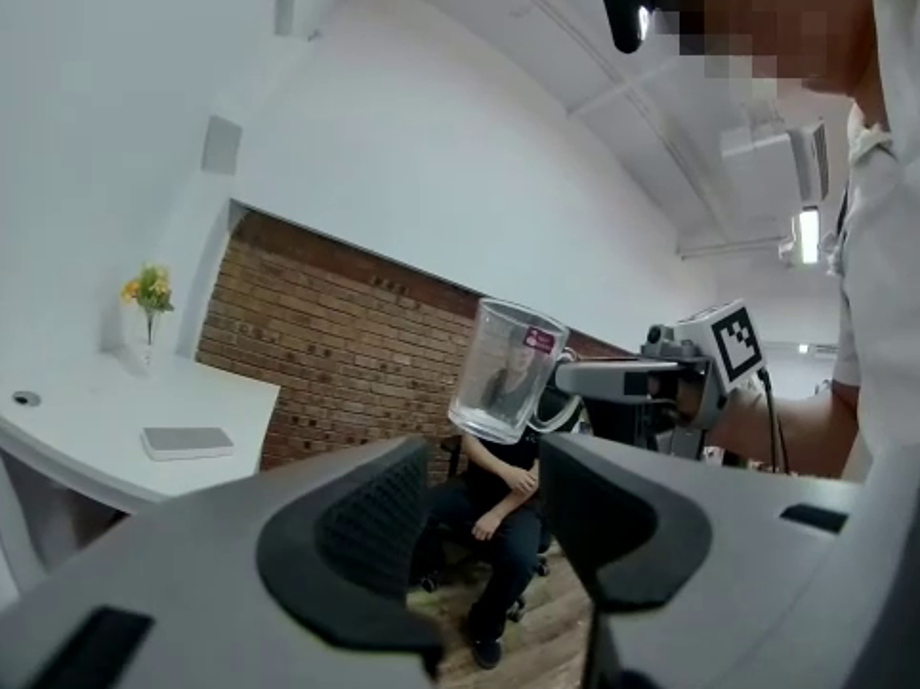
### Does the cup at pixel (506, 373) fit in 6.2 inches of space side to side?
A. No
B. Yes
B

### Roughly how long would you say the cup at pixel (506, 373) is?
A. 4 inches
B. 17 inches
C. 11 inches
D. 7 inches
A

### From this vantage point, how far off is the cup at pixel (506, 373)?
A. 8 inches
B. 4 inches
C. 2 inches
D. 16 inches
A

